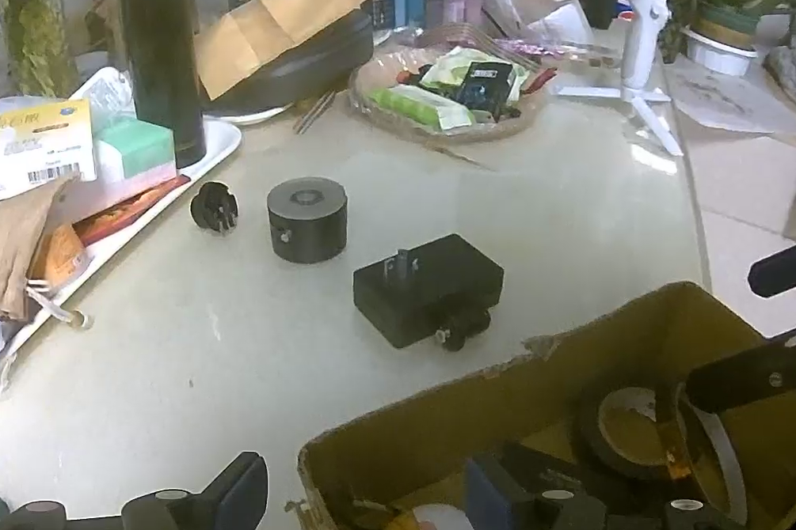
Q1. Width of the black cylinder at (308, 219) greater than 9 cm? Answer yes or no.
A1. no

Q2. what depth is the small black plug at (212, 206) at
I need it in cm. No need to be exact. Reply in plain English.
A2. The distance between the lens and the small black plug at (212, 206) is 44 cm.

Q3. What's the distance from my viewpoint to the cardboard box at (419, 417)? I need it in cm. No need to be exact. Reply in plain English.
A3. Seen from the camera, the cardboard box at (419, 417) lies at a depth of 24 cm.

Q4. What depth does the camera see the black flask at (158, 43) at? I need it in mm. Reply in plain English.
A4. In this image, the depth of the black flask at (158, 43) is roughly 450 mm.

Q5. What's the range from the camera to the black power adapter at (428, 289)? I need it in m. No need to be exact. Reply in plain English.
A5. In this image, the depth of the black power adapter at (428, 289) is roughly 0.36 m.

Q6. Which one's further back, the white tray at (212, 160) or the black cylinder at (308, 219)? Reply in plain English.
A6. For the white tray at (212, 160) versus the black cylinder at (308, 219), the deeper object is the white tray.

